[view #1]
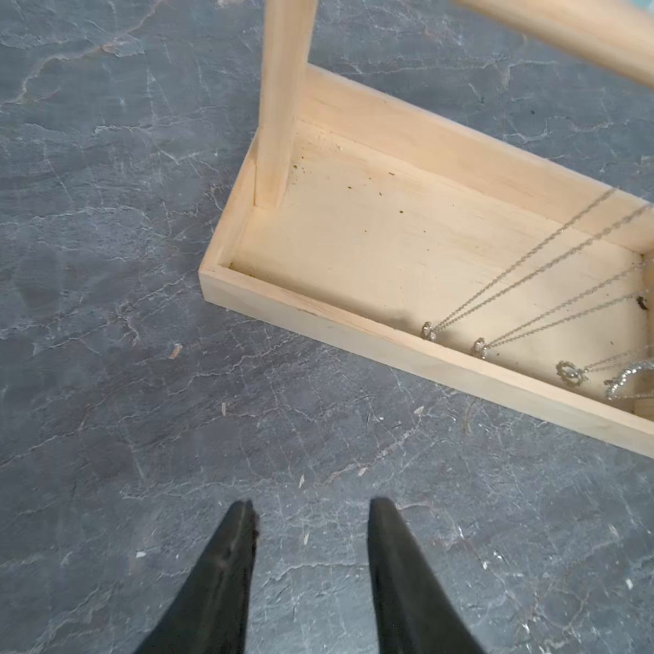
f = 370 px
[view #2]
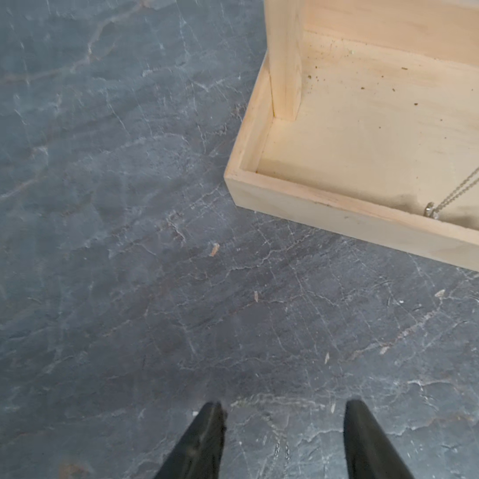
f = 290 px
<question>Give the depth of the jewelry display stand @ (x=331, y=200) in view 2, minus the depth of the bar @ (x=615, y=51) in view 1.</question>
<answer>48 mm</answer>
